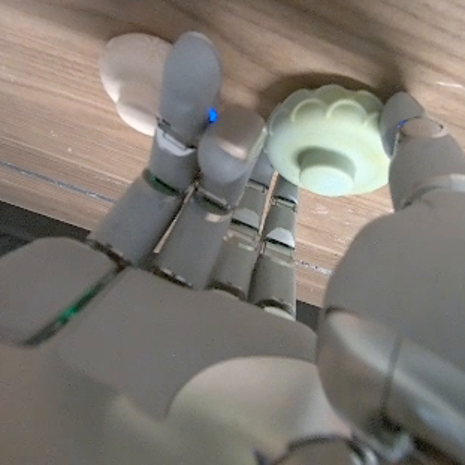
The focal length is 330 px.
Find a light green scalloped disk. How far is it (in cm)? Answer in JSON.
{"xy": [326, 142], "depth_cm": 12.9}
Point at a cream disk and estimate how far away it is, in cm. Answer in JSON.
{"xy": [129, 79], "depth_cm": 14.6}
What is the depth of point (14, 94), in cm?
23.0
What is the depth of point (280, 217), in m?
0.148
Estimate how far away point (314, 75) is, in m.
0.135
